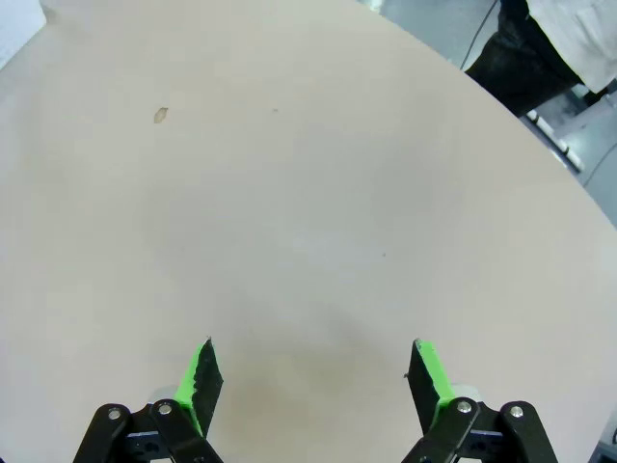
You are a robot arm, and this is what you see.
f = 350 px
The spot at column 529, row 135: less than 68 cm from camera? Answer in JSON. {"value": true}
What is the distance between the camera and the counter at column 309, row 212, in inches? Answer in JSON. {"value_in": 10.5}
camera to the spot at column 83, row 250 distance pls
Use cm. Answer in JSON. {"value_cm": 23.5}
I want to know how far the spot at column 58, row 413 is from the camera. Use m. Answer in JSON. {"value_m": 0.206}
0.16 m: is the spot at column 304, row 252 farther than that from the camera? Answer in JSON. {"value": true}
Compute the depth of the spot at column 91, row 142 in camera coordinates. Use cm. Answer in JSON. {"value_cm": 25.1}
